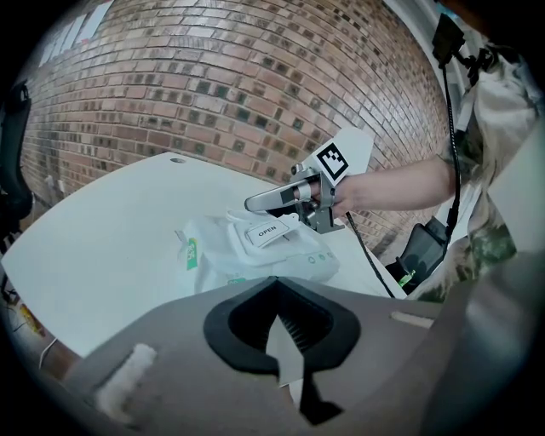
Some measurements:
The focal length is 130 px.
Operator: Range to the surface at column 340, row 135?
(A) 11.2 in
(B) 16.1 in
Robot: (B)
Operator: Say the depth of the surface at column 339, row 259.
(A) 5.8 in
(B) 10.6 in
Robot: (B)
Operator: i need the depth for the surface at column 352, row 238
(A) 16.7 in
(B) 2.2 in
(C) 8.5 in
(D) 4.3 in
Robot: (A)
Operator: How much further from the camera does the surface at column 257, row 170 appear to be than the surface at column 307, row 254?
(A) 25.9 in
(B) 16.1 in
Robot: (B)
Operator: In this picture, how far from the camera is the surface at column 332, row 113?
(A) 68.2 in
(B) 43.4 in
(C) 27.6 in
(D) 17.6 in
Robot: (D)
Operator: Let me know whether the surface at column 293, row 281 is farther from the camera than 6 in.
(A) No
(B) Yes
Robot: (A)
